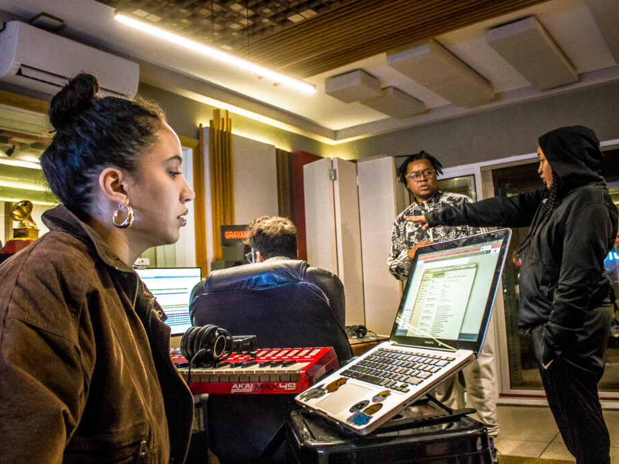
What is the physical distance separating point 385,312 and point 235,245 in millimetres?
1951

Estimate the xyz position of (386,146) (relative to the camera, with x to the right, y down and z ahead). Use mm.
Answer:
(975, -1080, 5999)

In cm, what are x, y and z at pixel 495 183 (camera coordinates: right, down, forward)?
(206, -53, 530)

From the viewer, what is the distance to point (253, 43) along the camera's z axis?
12.5 feet

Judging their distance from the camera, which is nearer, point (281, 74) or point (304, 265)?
point (304, 265)

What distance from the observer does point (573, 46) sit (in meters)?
4.23

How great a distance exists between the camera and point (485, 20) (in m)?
3.61

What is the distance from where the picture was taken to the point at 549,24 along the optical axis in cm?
387

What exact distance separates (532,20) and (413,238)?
6.31 feet

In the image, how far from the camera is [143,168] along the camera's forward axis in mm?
919

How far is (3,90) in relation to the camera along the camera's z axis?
316cm

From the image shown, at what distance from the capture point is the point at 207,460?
203 cm

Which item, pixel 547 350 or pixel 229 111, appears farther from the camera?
pixel 229 111

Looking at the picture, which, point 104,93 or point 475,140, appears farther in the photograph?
point 475,140

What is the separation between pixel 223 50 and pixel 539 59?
2.75m

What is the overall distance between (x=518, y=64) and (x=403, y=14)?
1.45m

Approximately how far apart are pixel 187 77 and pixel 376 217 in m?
2.43

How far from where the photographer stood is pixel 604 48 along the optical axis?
426cm

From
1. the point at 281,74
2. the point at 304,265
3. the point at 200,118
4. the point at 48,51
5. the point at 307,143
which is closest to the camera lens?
the point at 304,265

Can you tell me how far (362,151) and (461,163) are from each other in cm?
133

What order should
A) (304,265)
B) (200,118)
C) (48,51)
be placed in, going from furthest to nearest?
(200,118) > (48,51) > (304,265)

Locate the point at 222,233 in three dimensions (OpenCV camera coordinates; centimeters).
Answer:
(-72, 1, 387)

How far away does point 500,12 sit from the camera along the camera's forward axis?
138 inches
